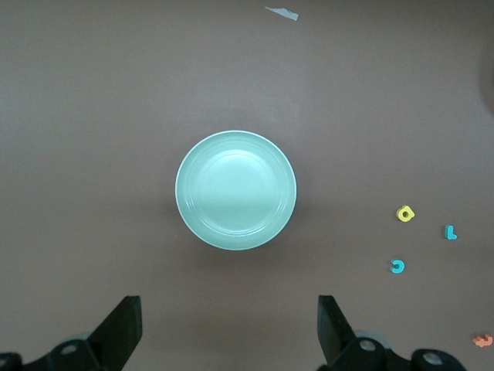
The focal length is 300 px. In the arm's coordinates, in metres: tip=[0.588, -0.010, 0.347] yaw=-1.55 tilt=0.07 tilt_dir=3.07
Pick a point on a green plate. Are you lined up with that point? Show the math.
Green plate: pixel (235, 185)
Spot straight below the gripper: (244, 193)
Offset right in the picture: about -0.015 m
Offset up in the picture: about 0.014 m
Picture right, in the arm's axes = (cos(yaw), sin(yaw)) = (cos(-1.55), sin(-1.55)) = (0.021, -1.000)
Picture up, in the arm's axes = (-sin(yaw), cos(yaw)) = (1.000, 0.021)
Move = offset right * picture right + offset up * picture up = -0.015 * (0.021, -1.000) + 0.014 * (1.000, 0.021) = (0.014, 0.015) m
Goal = tip + move = (0.588, -0.010) + (0.014, 0.015) = (0.602, 0.005) m
Distance to move = sqrt(0.014^2 + 0.015^2) = 0.021 m
Lined up (within 0.02 m)? 0.021 >= 0.02, so no
